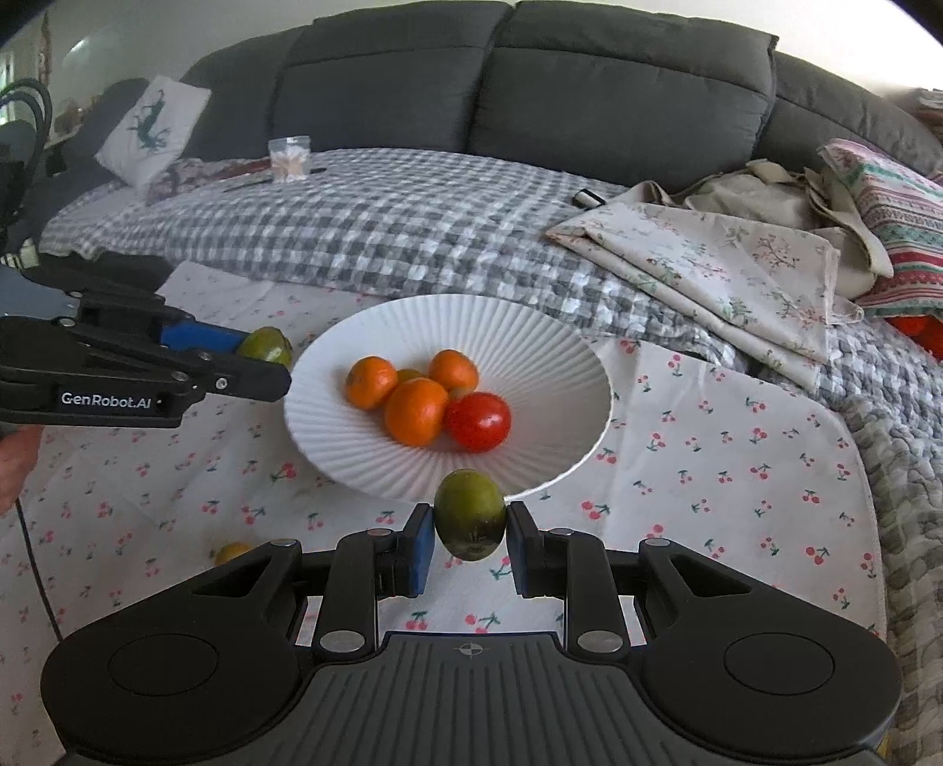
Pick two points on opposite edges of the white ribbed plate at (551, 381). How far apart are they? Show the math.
Real size ≈ 20.7 cm
Edges: (285, 402), (611, 393)
Apparent size = √((611 - 285)² + (402 - 393)²) = 326 px
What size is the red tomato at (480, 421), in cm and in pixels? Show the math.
Real size ≈ 3.7 cm
Edges: (457, 398), (501, 442)
Apparent size = √((501 - 457)² + (442 - 398)²) = 62 px
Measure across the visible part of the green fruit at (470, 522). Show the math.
Real size ≈ 2.9 cm
Edges: (470, 469), (470, 561)
Apparent size = 561 - 469 = 92 px
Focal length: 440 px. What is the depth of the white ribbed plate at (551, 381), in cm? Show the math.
Depth = focal length × real size / apparent size = 440 × 20.7 / 326 = 27.9 cm
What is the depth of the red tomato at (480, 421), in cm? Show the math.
Depth = focal length × real size / apparent size = 440 × 3.7 / 62 = 26.3 cm
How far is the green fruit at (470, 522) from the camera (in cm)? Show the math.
Depth = focal length × real size / apparent size = 440 × 2.9 / 92 = 13.9 cm
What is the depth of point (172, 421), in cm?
12.2
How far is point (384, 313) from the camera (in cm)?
34.4
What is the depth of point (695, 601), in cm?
6.2
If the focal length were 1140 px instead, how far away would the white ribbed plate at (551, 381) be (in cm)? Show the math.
Depth = focal length × real size / apparent size = 1140 × 20.7 / 326 = 72.4 cm
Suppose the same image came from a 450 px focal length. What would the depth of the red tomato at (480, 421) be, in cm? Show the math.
Depth = focal length × real size / apparent size = 450 × 3.7 / 62 = 26.9 cm
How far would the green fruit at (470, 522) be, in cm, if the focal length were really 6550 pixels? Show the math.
Depth = focal length × real size / apparent size = 6550 × 2.9 / 92 = 206.5 cm
